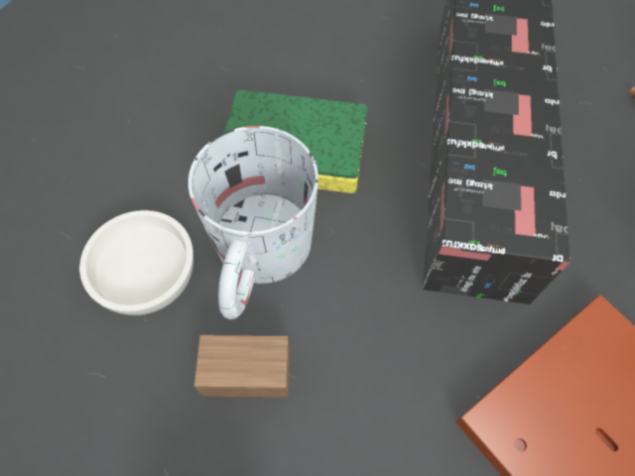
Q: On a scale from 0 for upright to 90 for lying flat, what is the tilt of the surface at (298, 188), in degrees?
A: 3°
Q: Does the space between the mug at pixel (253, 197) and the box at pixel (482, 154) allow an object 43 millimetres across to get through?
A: yep
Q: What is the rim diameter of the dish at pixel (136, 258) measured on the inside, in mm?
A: 67 millimetres
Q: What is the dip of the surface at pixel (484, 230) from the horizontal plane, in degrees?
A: 0°
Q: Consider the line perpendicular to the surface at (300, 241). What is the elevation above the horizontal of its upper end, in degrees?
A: 3°
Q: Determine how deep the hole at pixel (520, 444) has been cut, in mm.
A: 3 millimetres
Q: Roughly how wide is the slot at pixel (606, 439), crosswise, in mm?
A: 5 millimetres
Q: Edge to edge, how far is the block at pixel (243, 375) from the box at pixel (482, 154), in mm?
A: 98 millimetres
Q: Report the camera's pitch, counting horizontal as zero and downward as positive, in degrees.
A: 62°
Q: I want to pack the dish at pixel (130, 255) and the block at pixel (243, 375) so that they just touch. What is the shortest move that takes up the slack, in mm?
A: 39 millimetres
